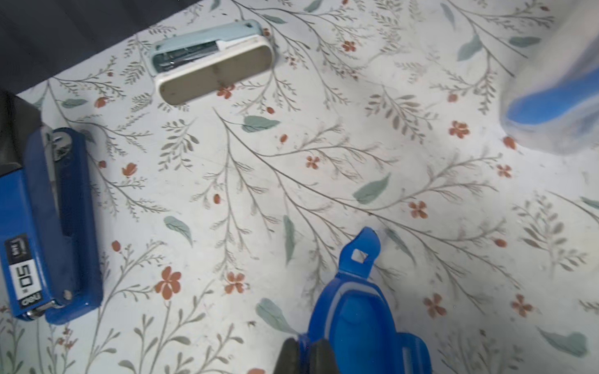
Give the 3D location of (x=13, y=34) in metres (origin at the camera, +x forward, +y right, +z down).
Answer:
(0.302, -0.296, -0.147)

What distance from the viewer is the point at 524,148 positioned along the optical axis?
0.709 ft

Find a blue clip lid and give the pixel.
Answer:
(358, 349)

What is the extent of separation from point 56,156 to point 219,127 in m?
0.129

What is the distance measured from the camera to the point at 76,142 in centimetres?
23.9

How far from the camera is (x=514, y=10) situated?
0.284 m

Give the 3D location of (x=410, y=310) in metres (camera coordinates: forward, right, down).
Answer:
(0.173, 0.072, 0.074)

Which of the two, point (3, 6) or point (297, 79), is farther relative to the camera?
point (3, 6)

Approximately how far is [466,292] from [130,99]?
313 millimetres

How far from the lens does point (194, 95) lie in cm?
25.4

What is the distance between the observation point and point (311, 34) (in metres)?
0.286

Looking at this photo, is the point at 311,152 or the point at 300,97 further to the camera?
the point at 300,97

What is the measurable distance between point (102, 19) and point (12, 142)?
0.743ft

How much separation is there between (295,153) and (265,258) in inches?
3.26

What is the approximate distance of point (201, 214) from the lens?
21.1 centimetres

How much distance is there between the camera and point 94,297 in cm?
18.5

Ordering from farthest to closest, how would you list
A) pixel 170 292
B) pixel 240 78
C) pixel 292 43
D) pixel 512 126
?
1. pixel 292 43
2. pixel 240 78
3. pixel 512 126
4. pixel 170 292

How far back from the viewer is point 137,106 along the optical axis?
261 millimetres
